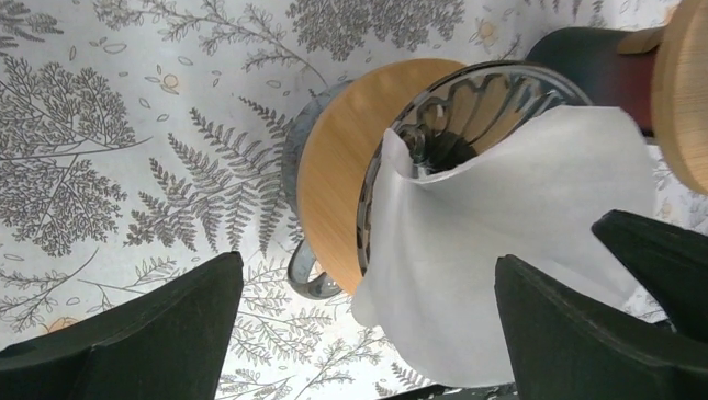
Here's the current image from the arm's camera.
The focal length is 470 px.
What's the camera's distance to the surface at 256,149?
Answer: 11.7 inches.
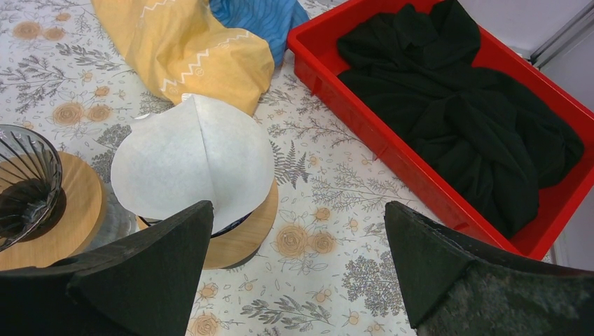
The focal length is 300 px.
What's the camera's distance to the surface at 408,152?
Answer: 15.0 inches.
